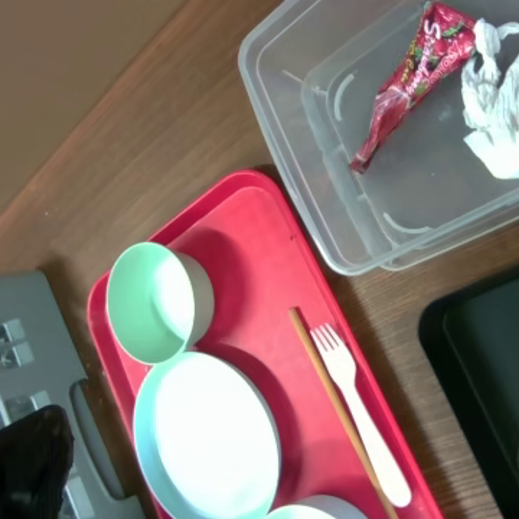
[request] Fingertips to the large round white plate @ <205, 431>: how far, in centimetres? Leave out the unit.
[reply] 42.0
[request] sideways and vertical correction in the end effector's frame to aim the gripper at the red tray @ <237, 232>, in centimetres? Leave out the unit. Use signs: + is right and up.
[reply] -5.9, -9.6
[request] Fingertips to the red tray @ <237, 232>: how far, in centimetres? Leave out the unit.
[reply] 37.0
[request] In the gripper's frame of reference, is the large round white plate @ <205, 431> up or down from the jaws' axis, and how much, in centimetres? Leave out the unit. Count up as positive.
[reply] -28.9
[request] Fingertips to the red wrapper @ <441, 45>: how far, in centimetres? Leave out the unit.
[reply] 33.0
